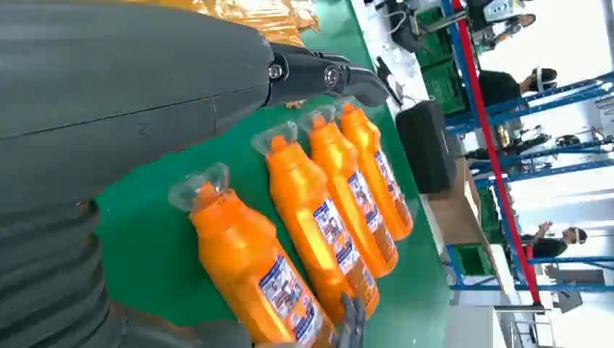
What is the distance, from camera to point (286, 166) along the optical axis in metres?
0.378

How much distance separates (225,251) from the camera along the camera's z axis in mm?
285

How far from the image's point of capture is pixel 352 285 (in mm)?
406

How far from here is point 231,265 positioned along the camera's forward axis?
285 millimetres

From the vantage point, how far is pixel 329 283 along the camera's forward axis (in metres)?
0.393

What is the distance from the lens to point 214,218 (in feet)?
0.934

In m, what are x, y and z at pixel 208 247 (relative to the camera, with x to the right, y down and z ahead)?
(-0.096, 0.066, 0.286)

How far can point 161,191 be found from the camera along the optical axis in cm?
29.1

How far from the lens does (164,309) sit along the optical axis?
0.881 ft

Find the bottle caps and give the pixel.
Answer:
[199,187]

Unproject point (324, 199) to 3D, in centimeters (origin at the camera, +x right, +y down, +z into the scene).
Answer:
(1.6, 3.1, 39.5)
